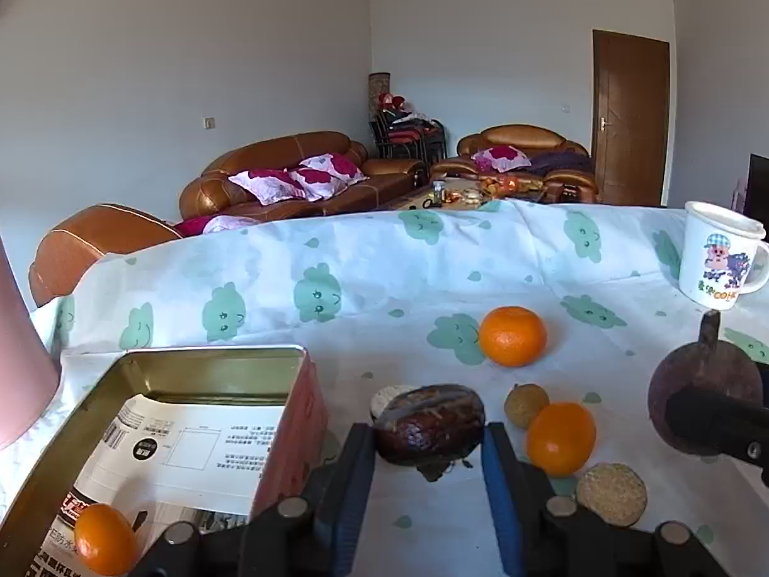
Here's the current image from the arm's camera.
If the robot picked up the dark wrinkled fruit at pixel (429, 428) and carried it to the mug at pixel (723, 242), would that object end up farther from the camera or closer to it than where it started?
farther

Pick the dark wrinkled fruit at pixel (429, 428) as your reference: is the mug at pixel (723, 242) to the left or to the right in the frame?
right

In the photo, is the orange at pixel (513, 334) further right or further left than the mug at pixel (723, 242)?
left

The orange at pixel (513, 334) stays where it is. Does the mug at pixel (723, 242) need to move up or down in the image to get there?
down

Depth from the camera, the orange at pixel (513, 334) as reference: is the dark wrinkled fruit at pixel (429, 428) closer or farther?
closer

In image coordinates, must the mug at pixel (723, 242) move up or down to reach the dark wrinkled fruit at pixel (429, 428)?
down

